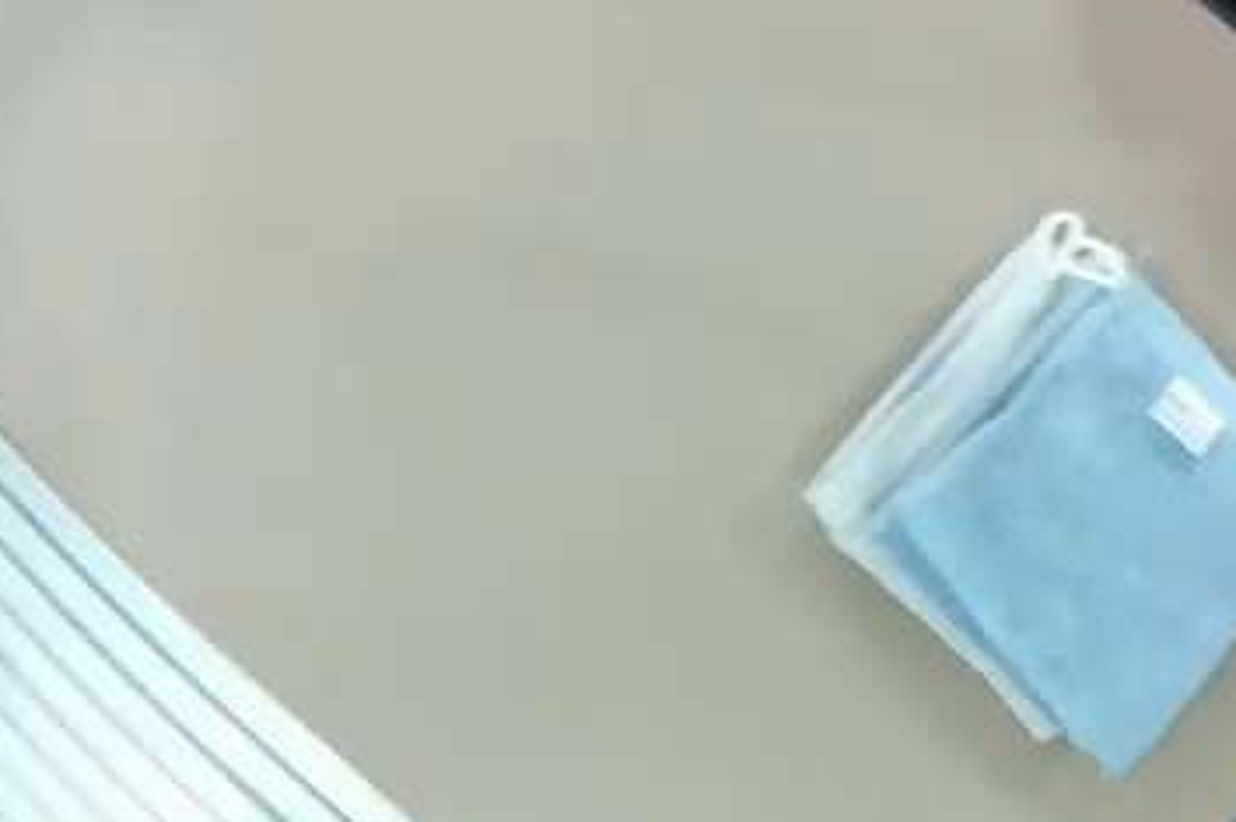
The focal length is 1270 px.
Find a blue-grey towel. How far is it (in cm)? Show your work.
Location: (1111, 522)
Edges: (926, 348), (1231, 646)
Apparent span = √((1231 - 926)² + (646 - 348)²) = 426 px
Actual span ≈ 20.4 cm
Distance = focal length × actual span / apparent span = 1270 × 20.4 / 426 = 60.8 cm
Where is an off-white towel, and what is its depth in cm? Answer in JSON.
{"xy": [919, 435], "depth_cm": 58.8}
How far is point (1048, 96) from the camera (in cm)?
61.7
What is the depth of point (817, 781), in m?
0.614
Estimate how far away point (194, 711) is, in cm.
76.0
